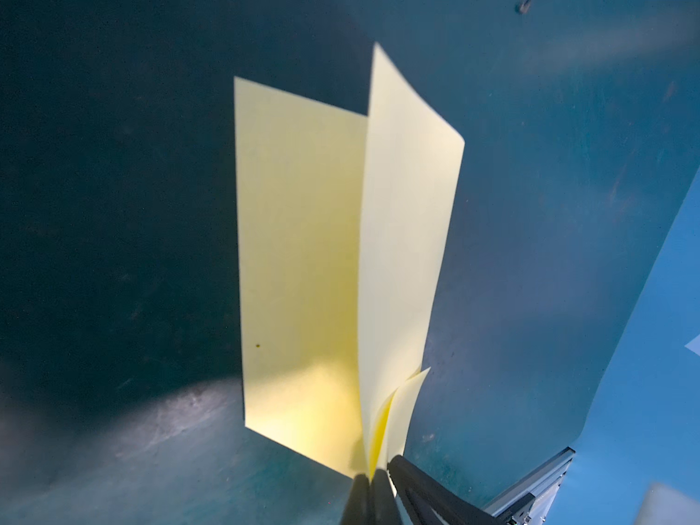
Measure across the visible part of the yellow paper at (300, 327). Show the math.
Physical size ≈ 12.2 cm
Opposite edges: (300, 97), (300, 453)
Size in pixels = 453 − 97 = 356 px
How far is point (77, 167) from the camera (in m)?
0.073
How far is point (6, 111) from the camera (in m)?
0.064
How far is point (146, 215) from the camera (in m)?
0.084
